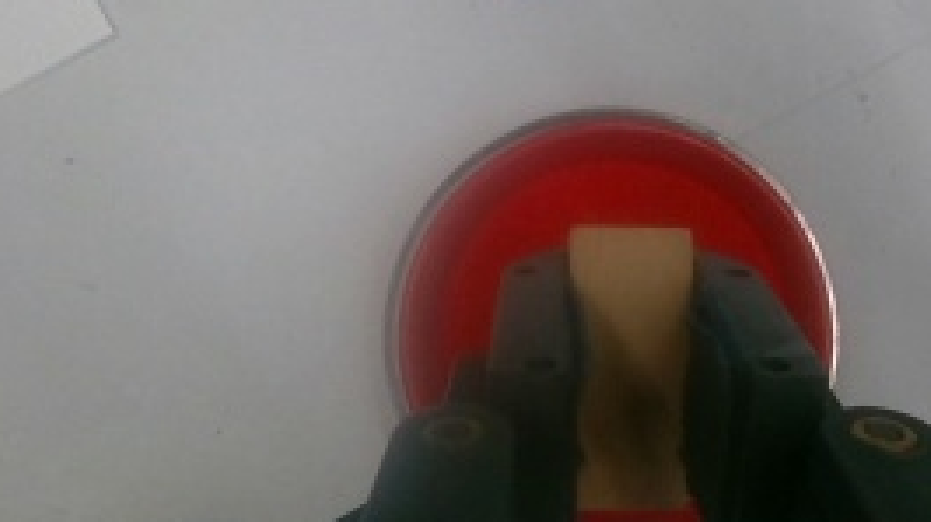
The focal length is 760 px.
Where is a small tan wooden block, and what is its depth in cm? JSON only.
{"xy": [628, 261], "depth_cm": 9.7}
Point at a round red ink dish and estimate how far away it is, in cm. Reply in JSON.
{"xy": [593, 166], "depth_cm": 13.6}
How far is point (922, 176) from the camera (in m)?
0.154
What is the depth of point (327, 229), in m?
0.142
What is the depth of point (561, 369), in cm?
7.7
